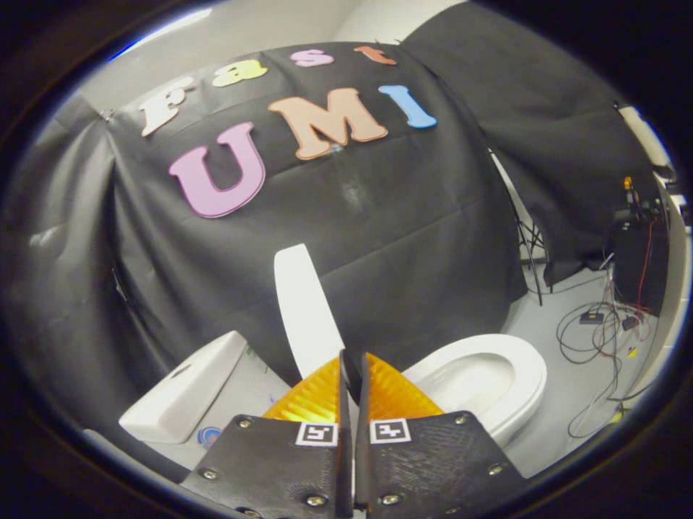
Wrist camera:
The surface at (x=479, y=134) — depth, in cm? 86.1 centimetres
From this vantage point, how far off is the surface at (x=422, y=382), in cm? 39.9 centimetres
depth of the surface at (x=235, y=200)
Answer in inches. 24.7 inches
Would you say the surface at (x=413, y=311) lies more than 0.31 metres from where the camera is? Yep
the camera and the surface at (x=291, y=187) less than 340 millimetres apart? Nope
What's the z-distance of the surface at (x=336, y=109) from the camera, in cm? 68.2 centimetres
